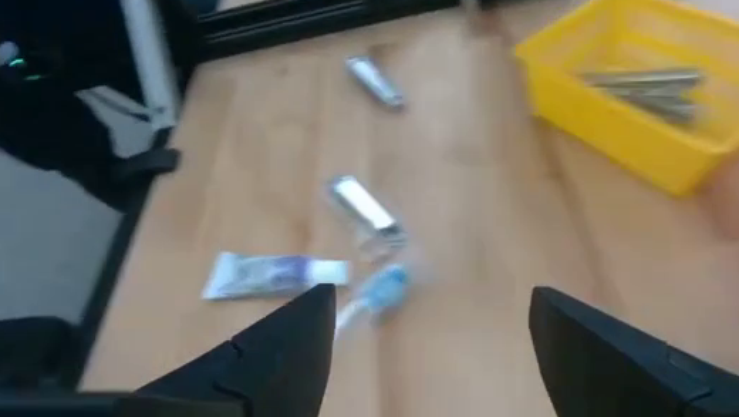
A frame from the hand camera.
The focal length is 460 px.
Q: From this vantage point, how far off is the white tube at [274, 272] (cm)?
A: 29.6
Q: Estimate the distance from the camera to point [317, 343]. Use cm.
A: 8.8
Q: Please tell me the depth of point [647, 353] as seen from the camera. Use cm.
A: 6.8
Q: Please report the distance between the lens and point [297, 130]. Use cm.
A: 41.7
Q: Need depth of point [309, 16] from the camera. Use cm.
A: 51.8
Q: Which is farther out, point [108, 107] or point [532, 197]?
A: point [108, 107]
Q: Estimate the camera's range to point [289, 103]. Use cm.
A: 44.9
Q: Next, the distance between point [317, 343] and the white tube at [274, 272]. Use cm.
A: 21.4
